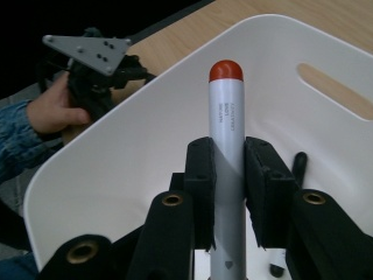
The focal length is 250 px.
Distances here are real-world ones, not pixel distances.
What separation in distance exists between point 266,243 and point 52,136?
0.349 meters

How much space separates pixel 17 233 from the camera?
0.454 m

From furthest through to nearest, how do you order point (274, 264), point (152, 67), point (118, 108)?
point (152, 67) > point (274, 264) > point (118, 108)

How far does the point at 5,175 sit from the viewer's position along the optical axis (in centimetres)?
34.9

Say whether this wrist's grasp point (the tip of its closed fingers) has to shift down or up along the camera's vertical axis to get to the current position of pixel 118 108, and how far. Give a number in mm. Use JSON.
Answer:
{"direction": "up", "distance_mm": 33}

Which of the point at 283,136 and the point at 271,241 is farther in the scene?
the point at 283,136

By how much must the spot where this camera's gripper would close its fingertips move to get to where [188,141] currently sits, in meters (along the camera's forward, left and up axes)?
(0.185, 0.015, 0.004)

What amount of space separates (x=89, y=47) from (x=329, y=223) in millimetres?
294

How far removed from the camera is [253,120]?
32.0cm

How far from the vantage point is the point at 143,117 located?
0.237 metres

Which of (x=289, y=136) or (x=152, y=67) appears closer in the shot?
(x=289, y=136)

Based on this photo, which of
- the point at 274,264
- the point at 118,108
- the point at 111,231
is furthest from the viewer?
the point at 111,231

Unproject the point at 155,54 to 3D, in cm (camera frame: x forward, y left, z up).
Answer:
(45.5, 5.4, 15.2)

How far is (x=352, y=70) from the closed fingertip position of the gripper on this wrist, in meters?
0.148

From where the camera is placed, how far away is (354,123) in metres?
0.217

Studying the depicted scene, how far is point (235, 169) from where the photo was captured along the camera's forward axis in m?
0.090

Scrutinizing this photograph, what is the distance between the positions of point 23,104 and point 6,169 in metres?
0.088

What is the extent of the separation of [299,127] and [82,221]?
24.6 cm

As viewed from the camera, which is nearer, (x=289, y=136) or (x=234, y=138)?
(x=234, y=138)

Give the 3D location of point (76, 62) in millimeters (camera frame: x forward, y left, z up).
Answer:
(300, 126, 89)

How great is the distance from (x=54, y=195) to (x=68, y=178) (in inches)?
0.68

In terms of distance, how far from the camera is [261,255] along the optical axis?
0.831 feet

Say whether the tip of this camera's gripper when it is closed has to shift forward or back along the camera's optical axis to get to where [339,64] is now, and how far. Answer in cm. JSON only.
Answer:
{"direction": "forward", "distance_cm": 8.3}

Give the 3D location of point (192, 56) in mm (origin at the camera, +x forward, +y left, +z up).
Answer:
(222, -6, 73)

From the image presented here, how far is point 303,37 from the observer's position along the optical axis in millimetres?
209

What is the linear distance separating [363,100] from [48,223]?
36.5 cm

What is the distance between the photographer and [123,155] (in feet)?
0.829
